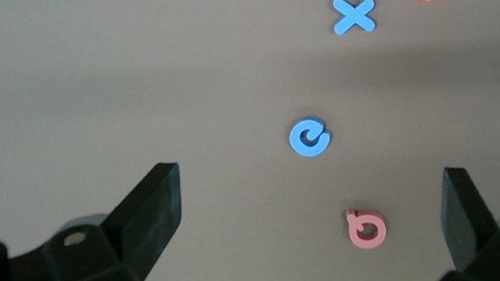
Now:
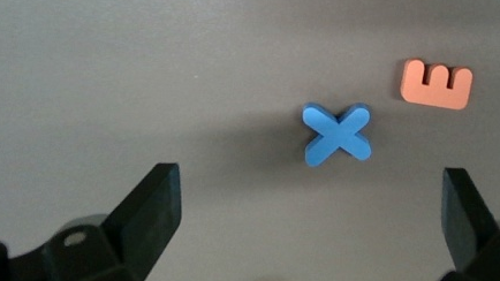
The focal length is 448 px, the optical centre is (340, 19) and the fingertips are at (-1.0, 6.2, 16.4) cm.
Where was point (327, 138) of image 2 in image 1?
[348, 17]
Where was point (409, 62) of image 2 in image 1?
out of view
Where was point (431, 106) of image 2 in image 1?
out of view
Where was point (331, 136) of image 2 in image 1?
[350, 16]
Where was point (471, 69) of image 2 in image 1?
out of view
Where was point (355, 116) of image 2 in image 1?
[365, 4]
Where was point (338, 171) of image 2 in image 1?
[353, 38]
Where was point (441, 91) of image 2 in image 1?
out of view
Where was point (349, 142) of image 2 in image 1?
[361, 20]
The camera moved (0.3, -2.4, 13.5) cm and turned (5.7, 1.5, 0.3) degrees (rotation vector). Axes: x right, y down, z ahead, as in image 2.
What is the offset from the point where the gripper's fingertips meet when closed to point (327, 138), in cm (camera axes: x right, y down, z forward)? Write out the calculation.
In image 1: (348, 17)
Lens distortion: small
With the camera's turn undone = (348, 17) rotated by (-5.7, -1.5, -0.3) degrees = (336, 62)
Shift in y = 62 - 138 = -76 px
Pixels from centre = 62 - 19 = 43 px
Depth = (focal length × move down - pixels from centre × move ahead) / shift = (448 × (-2.4) - 43 × 13.5) / (-76) = (-1075.2 - 580.5) / (-76) = -1655.7 / (-76) = 21.8 cm
Right of the camera = (x - centre x) × depth / focal length = (327 - 340) × 21.8 / 448 = -0.6 cm
Down from the camera = (y - centre y) × depth / focal length = (138 - 19) × 21.8 / 448 = 5.8 cm
From the fingertips = (right, down, depth) - fingertips = (-0.6, 5.8, 21.8) - (-1.0, 6.2, 16.4) = (0.4, -0.4, 5.4) cm
Is that point where the fingertips would close? no
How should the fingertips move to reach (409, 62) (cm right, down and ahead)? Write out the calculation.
In image 1: out of view, so can't triangulate
Depth ≈ 21.3 cm
Right of the camera = (x - centre x) × depth / focal length = (409 - 340) × 21.3 / 448 = 3.3 cm
Down from the camera = (y - centre y) × depth / focal length = (62 - 19) × 21.3 / 448 = 2.0 cm
From the fingertips = (right, down, depth) - fingertips = (3.3, 2.0, 21.3) - (-1.0, 6.2, 16.4) = (4.3, -4.2, 4.9) cm
Is that point where the fingertips would close? no
